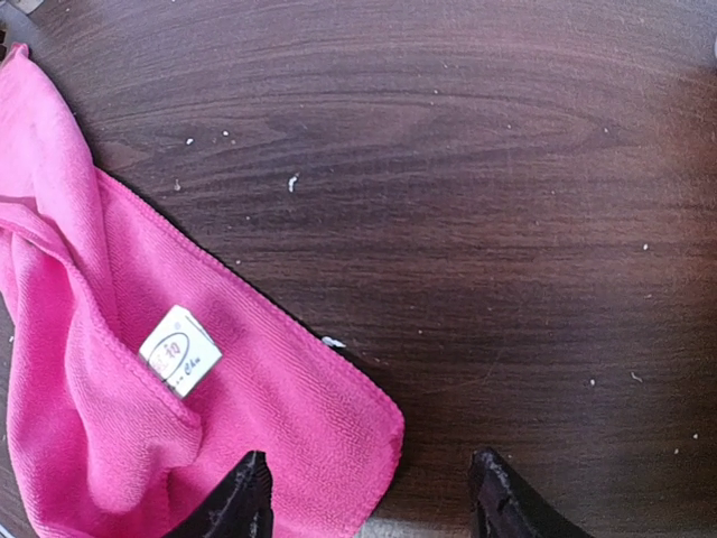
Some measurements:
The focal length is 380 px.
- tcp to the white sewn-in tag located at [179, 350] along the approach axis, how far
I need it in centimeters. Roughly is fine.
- 4 centimeters
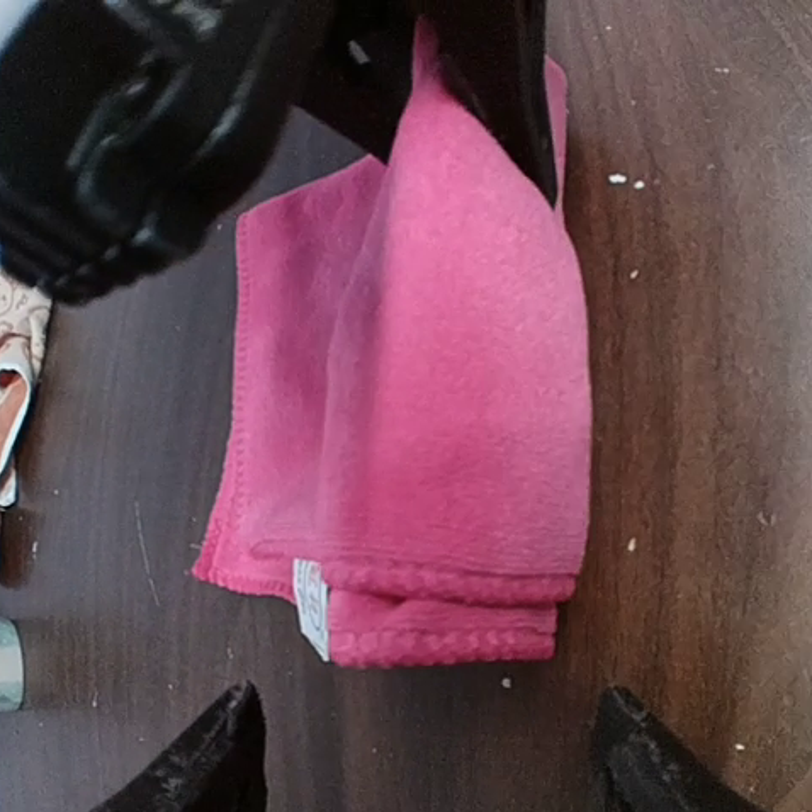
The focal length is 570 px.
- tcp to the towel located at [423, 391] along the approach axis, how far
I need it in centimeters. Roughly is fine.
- 2 centimeters
